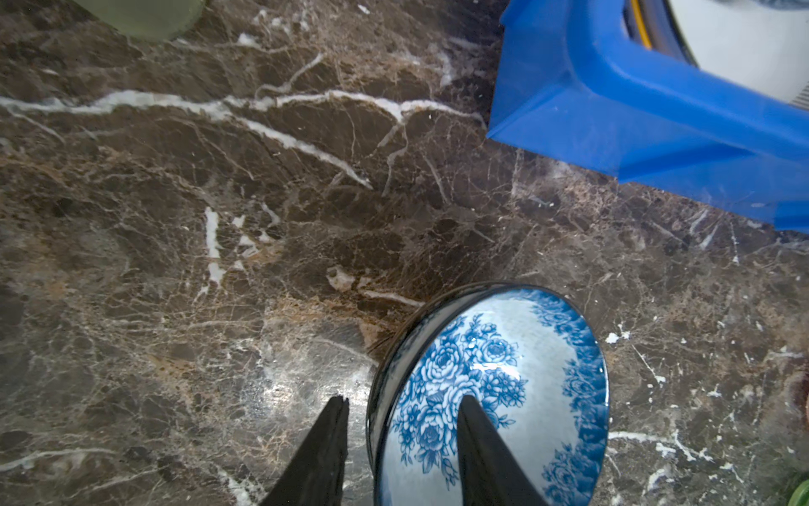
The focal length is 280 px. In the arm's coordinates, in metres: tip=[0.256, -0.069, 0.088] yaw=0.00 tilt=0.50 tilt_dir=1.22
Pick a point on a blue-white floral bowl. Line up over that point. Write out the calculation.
Blue-white floral bowl: at (501, 343)
Going straight down, the gripper lands at: (397, 417)
Gap right in the image ≈ 0.066 m
Gap up in the image ≈ 0.005 m
Image right, in the arm's axes = (cos(yaw), sin(yaw)) = (cos(0.00), sin(0.00)) = (1.000, 0.000)
Image up, in the arm's axes = (-sin(yaw), cos(yaw)) = (0.000, 1.000)
Move = gap right * image right + gap up * image up = 0.066 * (1.000, 0.000) + 0.005 * (0.000, 1.000) = (0.066, 0.005) m
New position = tip + move = (0.256, -0.069) + (0.066, 0.005) = (0.322, -0.064) m
Length of the move = sqrt(0.066^2 + 0.005^2) = 0.066 m
Lined up already (within 0.02 m)? 0.066 >= 0.02, so no
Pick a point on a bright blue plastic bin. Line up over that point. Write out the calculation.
Bright blue plastic bin: at (737, 134)
Going straight down, the gripper lands at: (397, 417)
Gap right in the image ≈ 0.126 m
Gap up in the image ≈ 0.092 m
Image right, in the arm's axes = (cos(yaw), sin(yaw)) = (cos(0.00), sin(0.00)) = (1.000, 0.000)
Image up, in the arm's axes = (-sin(yaw), cos(yaw)) = (0.000, 1.000)
Move = gap right * image right + gap up * image up = 0.126 * (1.000, 0.000) + 0.092 * (0.000, 1.000) = (0.126, 0.092) m
New position = tip + move = (0.256, -0.069) + (0.126, 0.092) = (0.382, 0.023) m
Length of the move = sqrt(0.126^2 + 0.092^2) = 0.156 m
Lined up already (within 0.02 m)? 0.156 >= 0.02, so no
